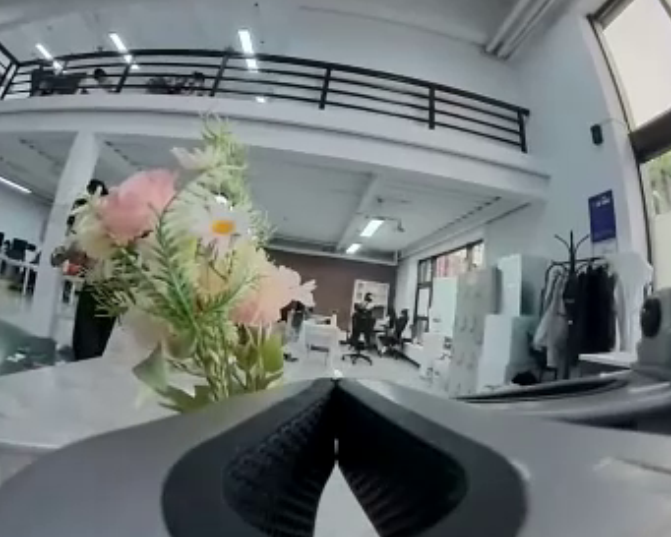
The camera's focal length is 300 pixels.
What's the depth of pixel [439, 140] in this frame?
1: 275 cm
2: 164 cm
1

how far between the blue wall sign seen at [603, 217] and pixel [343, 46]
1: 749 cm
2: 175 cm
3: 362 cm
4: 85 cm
3

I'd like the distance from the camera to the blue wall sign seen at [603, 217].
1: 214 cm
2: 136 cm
1

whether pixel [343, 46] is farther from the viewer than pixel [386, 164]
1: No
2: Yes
2

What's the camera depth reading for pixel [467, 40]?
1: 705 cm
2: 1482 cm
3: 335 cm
3

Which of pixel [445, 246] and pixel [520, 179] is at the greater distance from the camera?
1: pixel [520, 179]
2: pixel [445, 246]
2

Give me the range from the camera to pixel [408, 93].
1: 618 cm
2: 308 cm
2

